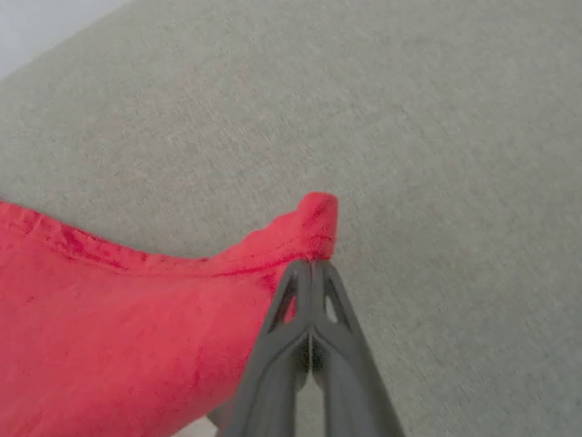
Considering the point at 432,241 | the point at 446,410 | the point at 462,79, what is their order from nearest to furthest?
the point at 446,410 < the point at 432,241 < the point at 462,79

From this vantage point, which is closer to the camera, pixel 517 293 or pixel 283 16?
pixel 517 293

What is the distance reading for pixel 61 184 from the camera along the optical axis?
11.55 inches

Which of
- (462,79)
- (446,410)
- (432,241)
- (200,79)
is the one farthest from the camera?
(200,79)

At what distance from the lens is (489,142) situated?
8.61 inches

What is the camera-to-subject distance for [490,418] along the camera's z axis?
0.551 ft

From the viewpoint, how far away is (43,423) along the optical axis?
0.21 metres

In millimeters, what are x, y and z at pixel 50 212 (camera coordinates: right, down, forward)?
(-168, -4, 283)

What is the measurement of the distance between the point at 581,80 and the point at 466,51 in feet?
0.23

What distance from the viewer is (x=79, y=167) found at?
29.5cm

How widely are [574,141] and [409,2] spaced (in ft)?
0.52

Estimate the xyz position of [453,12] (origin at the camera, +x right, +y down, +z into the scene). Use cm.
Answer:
(11.3, -14.3, 26.9)

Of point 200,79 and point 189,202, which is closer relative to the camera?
point 189,202

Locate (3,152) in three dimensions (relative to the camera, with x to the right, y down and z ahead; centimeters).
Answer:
(-23.8, -5.5, 33.7)

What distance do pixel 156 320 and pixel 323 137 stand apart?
14.2 cm

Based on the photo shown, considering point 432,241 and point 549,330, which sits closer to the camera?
point 549,330

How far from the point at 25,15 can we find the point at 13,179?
27.6 centimetres

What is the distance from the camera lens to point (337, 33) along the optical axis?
0.29 metres

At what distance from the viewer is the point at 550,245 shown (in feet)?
0.62

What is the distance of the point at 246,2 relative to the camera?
0.34 meters

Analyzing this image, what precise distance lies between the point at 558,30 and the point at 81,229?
331 mm

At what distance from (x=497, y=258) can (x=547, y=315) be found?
0.110 ft

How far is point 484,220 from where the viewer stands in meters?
0.20
